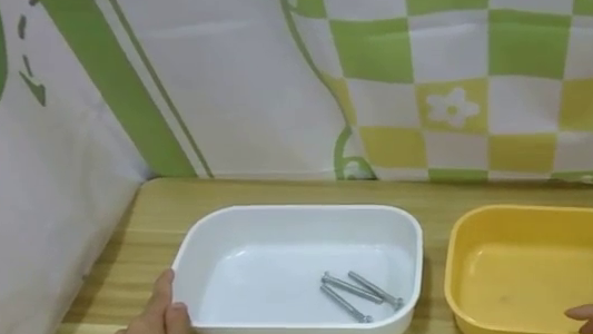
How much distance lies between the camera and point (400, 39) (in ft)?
1.694

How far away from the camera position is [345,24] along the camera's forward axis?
521 millimetres

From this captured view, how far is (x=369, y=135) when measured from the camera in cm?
63.7

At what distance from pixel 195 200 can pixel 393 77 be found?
1.085ft

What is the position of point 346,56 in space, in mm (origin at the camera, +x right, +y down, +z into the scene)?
(50, -117, 552)

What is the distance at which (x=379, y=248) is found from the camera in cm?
57.7

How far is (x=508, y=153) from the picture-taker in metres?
0.578

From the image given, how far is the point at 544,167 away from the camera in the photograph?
0.581 m

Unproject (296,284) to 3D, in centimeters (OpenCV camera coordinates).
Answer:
(-0.2, 13.8, 58.0)

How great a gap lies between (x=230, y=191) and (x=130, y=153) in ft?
0.451

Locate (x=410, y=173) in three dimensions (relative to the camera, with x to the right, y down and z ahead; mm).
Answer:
(139, 7, 663)

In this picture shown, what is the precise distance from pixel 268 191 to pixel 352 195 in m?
0.112

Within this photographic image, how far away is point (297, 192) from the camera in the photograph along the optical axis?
0.717 meters

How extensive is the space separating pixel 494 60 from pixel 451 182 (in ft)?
0.663

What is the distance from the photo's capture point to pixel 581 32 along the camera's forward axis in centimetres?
45.0

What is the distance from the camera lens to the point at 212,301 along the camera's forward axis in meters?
0.597
